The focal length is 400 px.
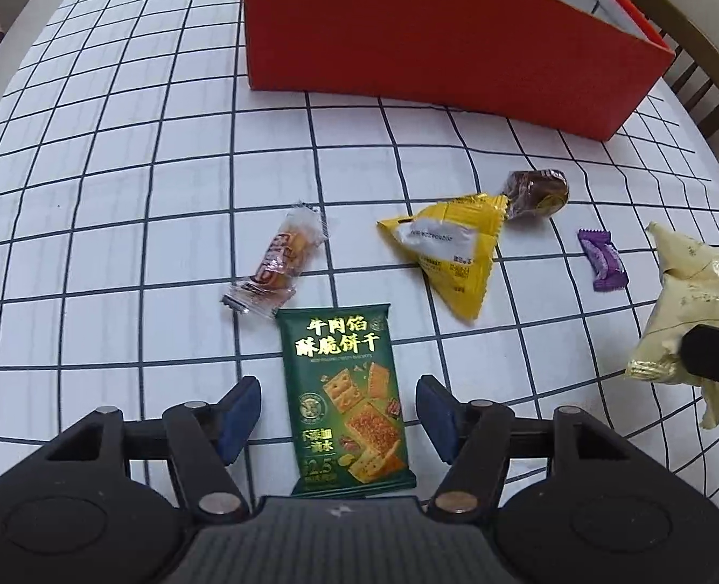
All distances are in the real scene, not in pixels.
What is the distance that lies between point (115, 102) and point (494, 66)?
0.840 feet

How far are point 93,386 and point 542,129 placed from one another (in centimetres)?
33.5

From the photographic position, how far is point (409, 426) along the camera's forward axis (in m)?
0.178

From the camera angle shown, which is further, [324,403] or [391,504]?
[324,403]

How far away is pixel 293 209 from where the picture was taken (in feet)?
0.686

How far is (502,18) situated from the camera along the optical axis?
0.178m

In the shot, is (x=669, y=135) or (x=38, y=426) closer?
(x=38, y=426)

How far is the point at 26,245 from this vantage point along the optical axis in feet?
0.577

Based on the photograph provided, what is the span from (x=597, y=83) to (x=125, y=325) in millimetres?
326

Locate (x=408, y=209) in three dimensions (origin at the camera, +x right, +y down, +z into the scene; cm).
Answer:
(2.7, -4.6, 22.0)

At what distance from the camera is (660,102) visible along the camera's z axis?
13.36 inches

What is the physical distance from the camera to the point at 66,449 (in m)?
0.069

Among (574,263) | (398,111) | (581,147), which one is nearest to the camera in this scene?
(574,263)

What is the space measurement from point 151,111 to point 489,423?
0.859 ft

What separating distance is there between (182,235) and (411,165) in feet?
0.448

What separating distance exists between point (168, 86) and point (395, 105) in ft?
0.521

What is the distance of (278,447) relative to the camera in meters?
0.166

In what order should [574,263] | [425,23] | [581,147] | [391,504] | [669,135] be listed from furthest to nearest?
[669,135] > [581,147] > [574,263] > [425,23] > [391,504]

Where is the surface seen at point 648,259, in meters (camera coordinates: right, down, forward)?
(0.214, -0.023, 0.241)

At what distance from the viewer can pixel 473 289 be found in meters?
0.186

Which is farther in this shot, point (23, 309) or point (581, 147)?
point (581, 147)

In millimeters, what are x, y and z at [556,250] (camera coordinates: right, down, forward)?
(122, -25, 227)

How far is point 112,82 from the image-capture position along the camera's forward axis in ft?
0.748
